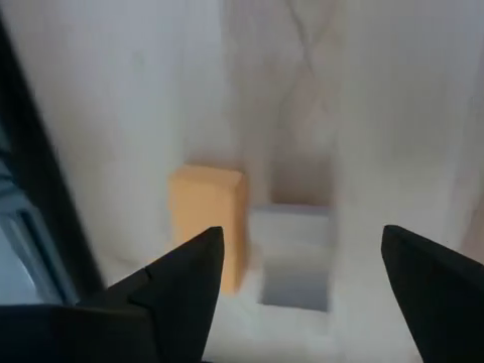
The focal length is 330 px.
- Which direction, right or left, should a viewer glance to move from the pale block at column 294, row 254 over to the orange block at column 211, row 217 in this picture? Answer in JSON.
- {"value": "left"}
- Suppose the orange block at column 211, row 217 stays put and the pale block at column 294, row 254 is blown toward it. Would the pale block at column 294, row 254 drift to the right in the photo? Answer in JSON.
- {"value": "no"}
